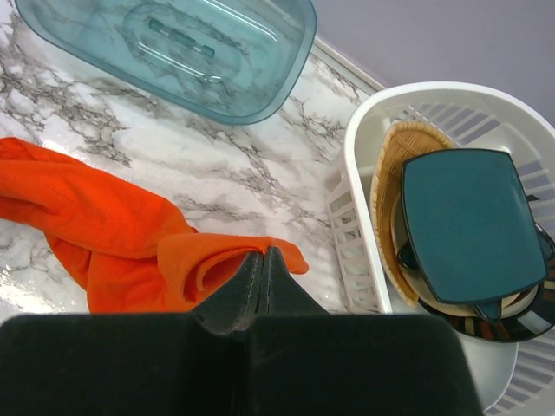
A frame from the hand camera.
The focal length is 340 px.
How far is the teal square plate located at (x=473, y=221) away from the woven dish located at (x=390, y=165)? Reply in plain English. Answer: Just about 0.119 m.
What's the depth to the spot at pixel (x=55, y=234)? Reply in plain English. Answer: It's roughly 0.404 m from the lens.
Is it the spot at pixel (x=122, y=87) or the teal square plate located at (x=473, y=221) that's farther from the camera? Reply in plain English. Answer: The more distant is the spot at pixel (x=122, y=87).
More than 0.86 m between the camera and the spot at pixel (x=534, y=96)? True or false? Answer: False.
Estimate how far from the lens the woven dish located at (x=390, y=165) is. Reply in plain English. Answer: The depth is 0.411 m.
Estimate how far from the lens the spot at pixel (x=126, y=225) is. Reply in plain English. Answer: 0.391 m from the camera.
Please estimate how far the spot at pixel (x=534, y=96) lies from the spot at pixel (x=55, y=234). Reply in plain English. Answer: About 0.660 m.
